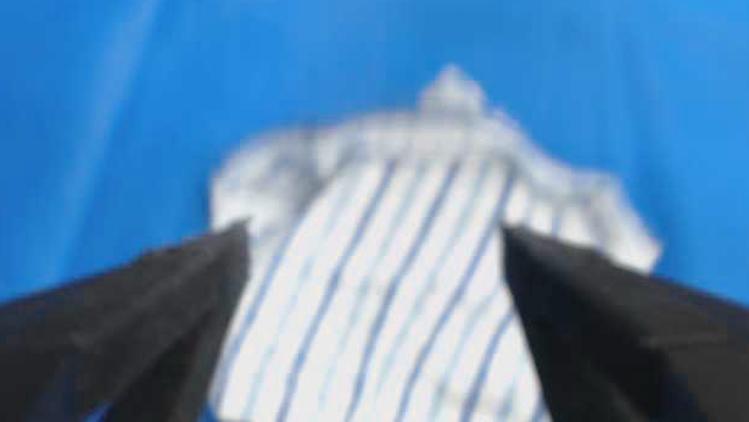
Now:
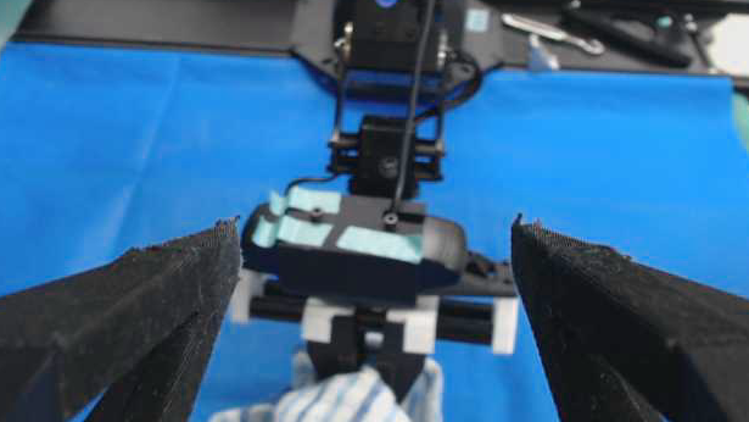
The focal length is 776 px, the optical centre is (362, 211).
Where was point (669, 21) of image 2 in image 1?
out of view
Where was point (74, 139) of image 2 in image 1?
out of view
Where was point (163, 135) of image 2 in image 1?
out of view
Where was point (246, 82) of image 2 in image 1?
out of view
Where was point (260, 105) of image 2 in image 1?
out of view
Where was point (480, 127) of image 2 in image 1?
out of view
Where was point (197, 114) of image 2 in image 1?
out of view
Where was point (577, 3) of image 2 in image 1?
out of view
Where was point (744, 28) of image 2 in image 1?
out of view
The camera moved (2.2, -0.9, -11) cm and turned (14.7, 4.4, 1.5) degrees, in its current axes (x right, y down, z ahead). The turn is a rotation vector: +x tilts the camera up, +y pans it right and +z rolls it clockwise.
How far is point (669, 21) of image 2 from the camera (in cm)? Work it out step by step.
Match in image 1: out of view, so can't triangulate
Depth by eye ≈ 85.7 cm
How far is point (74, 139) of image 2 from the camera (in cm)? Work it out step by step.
Match in image 1: out of view, so can't triangulate
Depth by eye ≈ 65.0 cm
